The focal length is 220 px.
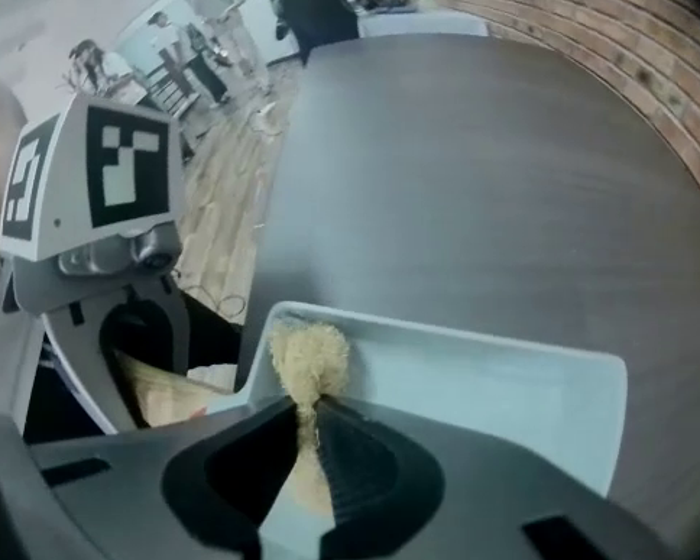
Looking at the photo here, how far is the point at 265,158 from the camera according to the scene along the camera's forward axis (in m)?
1.528

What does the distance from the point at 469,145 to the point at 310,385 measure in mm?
252

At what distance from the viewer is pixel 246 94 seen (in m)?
2.333

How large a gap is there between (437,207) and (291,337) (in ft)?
0.479

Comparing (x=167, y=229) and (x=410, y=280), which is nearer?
(x=167, y=229)

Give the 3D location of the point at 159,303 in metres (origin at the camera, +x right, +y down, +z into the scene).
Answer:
(-0.126, 0.015, 0.111)

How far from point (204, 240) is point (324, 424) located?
5.056 ft

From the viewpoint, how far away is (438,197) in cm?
17.3

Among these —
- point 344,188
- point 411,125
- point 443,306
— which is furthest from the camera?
point 411,125

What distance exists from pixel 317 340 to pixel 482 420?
0.107 metres

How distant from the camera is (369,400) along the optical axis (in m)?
0.120

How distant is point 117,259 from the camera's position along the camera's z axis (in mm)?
73

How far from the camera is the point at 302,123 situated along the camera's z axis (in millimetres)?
257

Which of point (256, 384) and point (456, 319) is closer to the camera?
point (256, 384)

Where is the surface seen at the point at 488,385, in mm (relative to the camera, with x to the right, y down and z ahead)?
(83, 60, 114)

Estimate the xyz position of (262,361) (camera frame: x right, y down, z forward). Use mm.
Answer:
(-47, 45, 107)

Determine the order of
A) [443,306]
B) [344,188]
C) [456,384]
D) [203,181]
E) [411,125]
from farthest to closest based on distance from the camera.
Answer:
[203,181] → [411,125] → [344,188] → [443,306] → [456,384]

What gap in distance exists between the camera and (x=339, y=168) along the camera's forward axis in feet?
0.669

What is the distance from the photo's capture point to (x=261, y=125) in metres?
1.819

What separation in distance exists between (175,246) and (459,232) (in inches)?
7.43

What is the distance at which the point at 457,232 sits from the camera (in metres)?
0.158

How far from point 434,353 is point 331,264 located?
9.2 centimetres
